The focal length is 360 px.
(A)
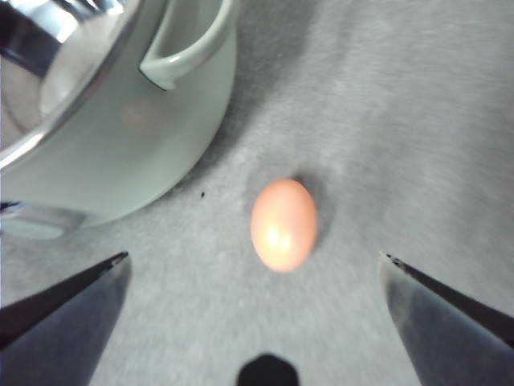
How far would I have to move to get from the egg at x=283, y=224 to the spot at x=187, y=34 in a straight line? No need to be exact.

about 0.12 m

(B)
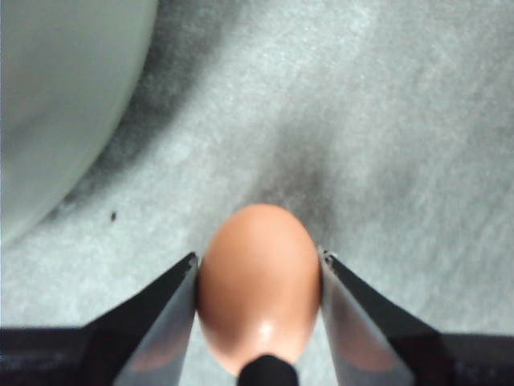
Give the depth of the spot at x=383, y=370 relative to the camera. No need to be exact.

about 0.08 m

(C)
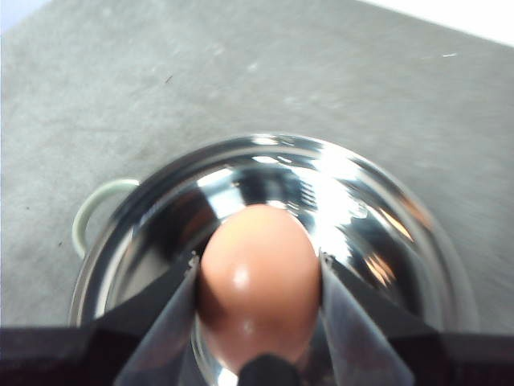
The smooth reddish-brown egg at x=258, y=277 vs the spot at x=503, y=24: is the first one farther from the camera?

no

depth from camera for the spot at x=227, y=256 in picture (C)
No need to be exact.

about 0.11 m

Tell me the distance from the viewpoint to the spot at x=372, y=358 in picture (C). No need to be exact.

about 0.09 m

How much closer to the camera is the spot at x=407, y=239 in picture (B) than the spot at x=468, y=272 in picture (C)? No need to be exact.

0.20 m

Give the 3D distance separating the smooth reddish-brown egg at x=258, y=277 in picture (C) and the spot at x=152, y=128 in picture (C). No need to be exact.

about 0.40 m

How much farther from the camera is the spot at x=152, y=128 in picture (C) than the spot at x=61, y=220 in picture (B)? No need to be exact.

0.31 m

